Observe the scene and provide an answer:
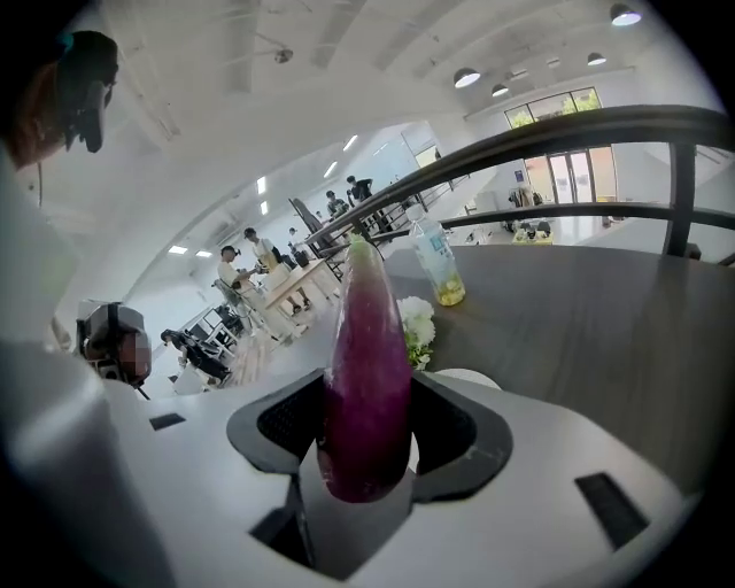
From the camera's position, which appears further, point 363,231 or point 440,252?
point 363,231

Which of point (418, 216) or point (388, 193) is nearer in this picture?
point (418, 216)

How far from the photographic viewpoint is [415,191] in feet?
1.98

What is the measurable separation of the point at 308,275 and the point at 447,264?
1.65 meters

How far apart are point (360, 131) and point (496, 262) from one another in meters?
3.80

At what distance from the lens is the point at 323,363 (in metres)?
0.43

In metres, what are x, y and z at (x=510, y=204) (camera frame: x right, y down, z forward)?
(5.307, -3.091, 5.013)

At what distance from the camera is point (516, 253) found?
1.112 feet

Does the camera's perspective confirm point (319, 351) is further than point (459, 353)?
Yes

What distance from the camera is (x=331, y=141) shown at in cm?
248.8

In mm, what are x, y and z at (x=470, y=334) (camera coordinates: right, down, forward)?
(177, 81, 270)

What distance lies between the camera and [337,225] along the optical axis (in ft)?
4.26

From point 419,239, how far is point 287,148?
310.9cm

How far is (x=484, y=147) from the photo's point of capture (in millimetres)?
331

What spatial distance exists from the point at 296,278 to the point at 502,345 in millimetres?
1916

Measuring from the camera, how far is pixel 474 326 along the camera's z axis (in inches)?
10.86

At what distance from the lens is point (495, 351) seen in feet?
0.72
